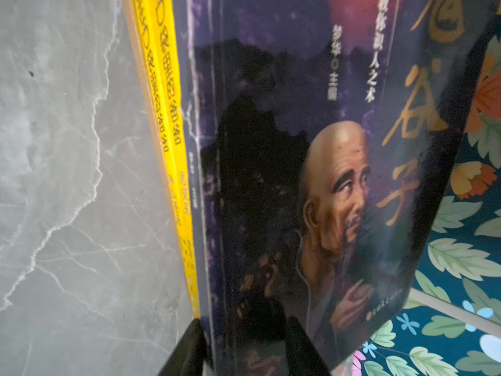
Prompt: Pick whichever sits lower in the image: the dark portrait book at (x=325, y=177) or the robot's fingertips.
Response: The robot's fingertips are lower in the image.

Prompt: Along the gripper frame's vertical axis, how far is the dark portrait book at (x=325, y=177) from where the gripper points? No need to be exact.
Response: Go 5 centimeters up.

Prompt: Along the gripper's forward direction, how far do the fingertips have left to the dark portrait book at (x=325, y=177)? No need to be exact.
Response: 2 centimeters ahead.

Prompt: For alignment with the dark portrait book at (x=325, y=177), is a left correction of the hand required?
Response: no

